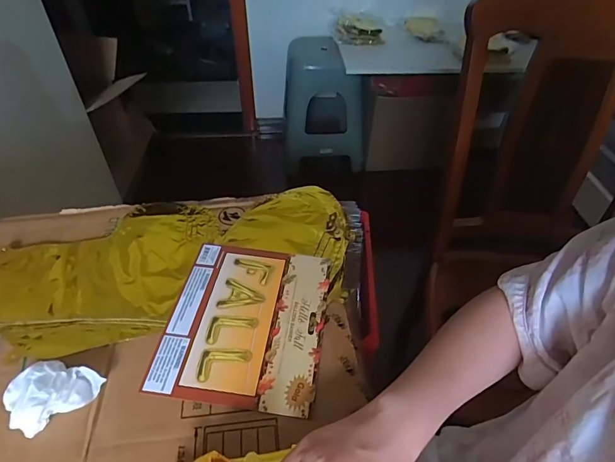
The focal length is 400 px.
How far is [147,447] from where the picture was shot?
13.70 inches

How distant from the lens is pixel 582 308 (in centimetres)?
32.1

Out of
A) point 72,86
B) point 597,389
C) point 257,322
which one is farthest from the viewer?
point 72,86

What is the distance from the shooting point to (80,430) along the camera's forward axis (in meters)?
0.355

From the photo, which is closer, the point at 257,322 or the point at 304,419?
the point at 304,419

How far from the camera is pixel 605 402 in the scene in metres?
0.257

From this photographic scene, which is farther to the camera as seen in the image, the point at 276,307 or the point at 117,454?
the point at 276,307

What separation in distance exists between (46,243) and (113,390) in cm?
25.3

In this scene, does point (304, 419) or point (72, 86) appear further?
point (72, 86)

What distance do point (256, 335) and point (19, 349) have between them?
241 millimetres

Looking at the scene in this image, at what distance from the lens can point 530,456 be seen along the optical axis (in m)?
0.310

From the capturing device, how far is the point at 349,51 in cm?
195.2

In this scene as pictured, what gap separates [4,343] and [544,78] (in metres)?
1.055

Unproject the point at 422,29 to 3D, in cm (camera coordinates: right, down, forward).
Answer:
(74.0, -129.6, 260.2)

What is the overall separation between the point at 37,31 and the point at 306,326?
1113 mm

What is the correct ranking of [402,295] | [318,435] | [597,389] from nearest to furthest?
[597,389], [318,435], [402,295]

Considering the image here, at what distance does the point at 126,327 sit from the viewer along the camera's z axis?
42.6 cm

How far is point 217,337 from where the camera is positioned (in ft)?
1.374

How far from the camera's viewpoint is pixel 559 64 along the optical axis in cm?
87.3

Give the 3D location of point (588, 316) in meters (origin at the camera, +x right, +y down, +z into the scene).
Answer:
(0.223, 0.068, 0.321)

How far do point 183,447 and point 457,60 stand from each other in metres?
1.972

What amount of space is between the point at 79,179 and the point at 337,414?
4.134ft

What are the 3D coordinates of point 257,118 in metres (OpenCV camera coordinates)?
(-0.307, -0.690, 2.479)
